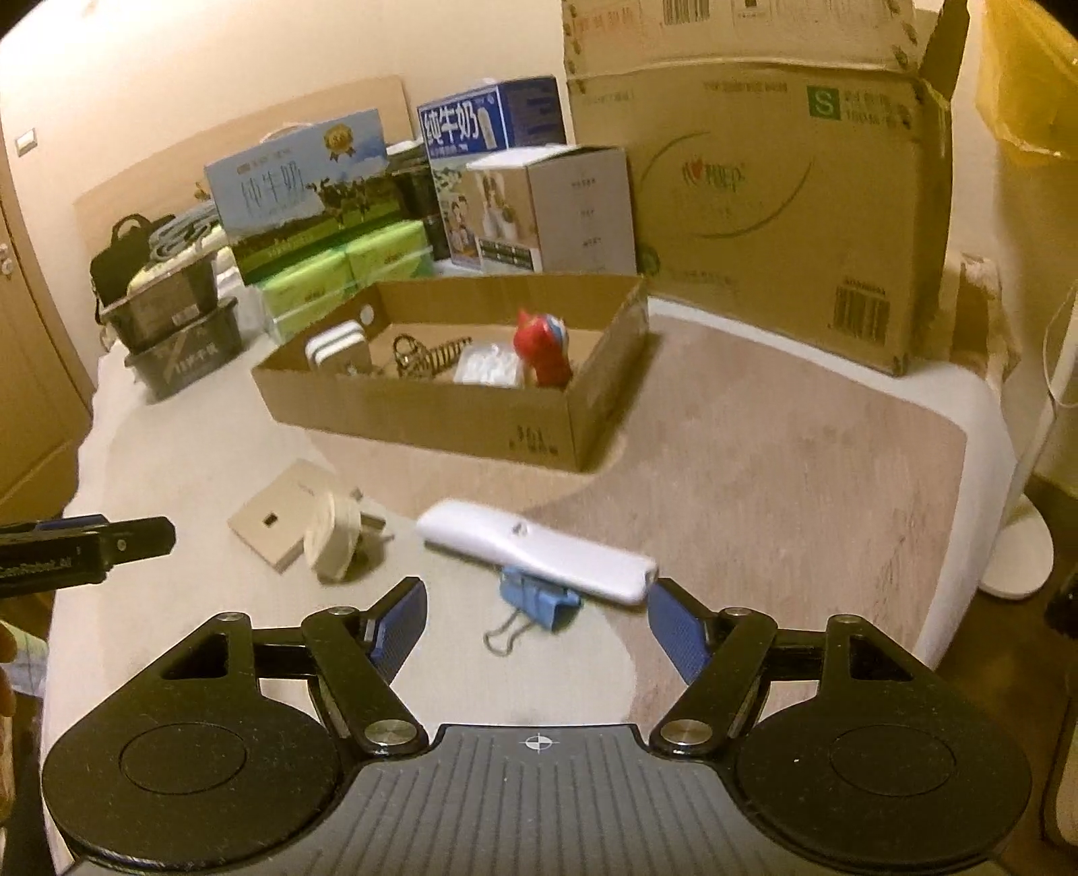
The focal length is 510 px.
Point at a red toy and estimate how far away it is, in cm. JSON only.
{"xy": [544, 354], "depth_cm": 38.9}
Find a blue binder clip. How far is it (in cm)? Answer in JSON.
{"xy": [536, 604], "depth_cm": 24.9}
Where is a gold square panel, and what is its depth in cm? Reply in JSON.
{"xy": [273, 516], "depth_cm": 34.3}
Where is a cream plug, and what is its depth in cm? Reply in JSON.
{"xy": [334, 533], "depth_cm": 27.8}
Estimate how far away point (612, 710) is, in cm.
21.4
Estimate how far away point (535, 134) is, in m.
0.521
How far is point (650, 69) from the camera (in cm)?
37.2
